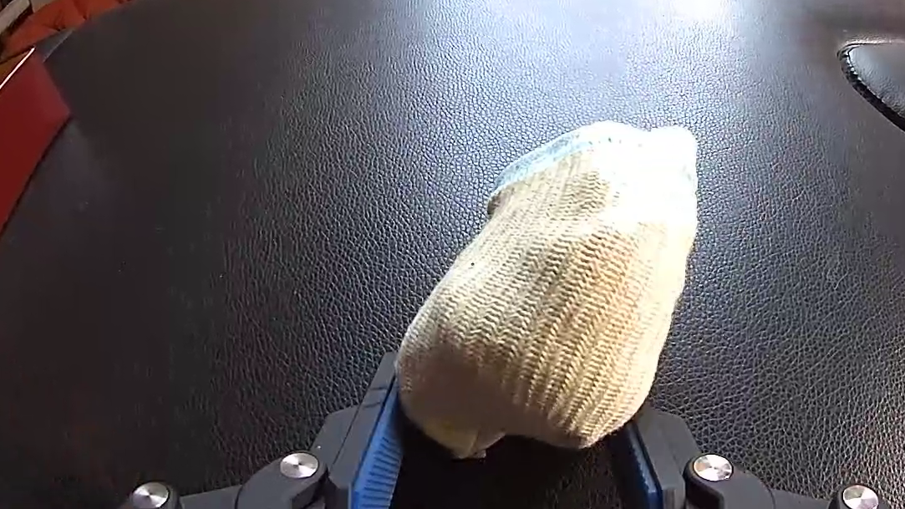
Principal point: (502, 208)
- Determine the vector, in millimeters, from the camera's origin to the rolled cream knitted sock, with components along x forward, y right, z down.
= [80, 11, 9]
